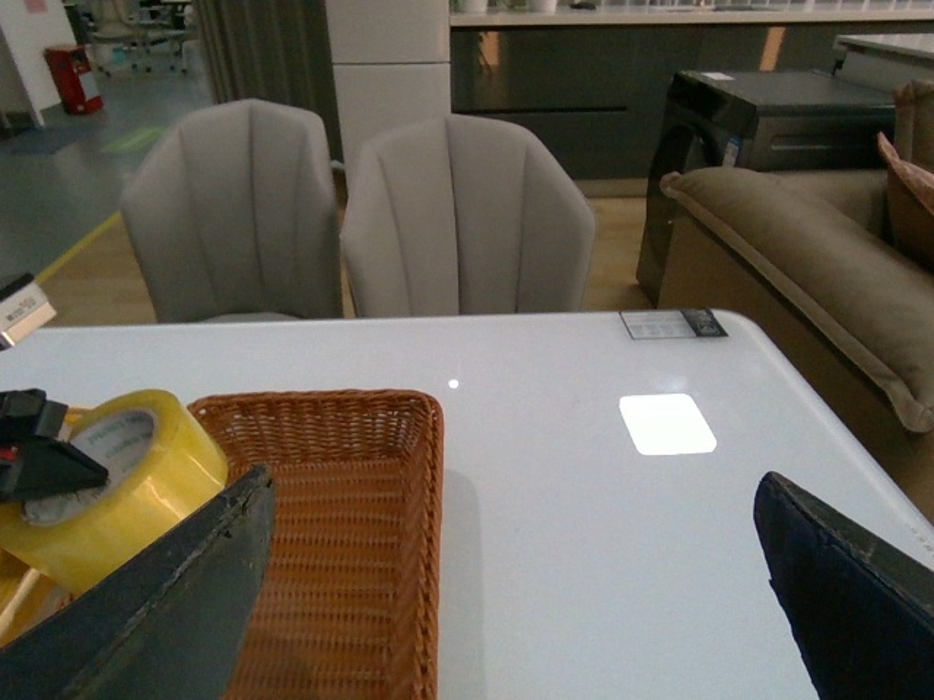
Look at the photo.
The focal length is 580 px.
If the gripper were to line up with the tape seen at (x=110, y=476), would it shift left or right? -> Left.
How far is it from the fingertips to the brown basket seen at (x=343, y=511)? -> ~43.6 cm.
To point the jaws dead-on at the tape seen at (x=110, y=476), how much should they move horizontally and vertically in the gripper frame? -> 21.6 cm to the left, then 15.8 cm down.
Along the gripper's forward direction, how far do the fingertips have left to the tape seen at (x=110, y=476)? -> ~17.9 cm.
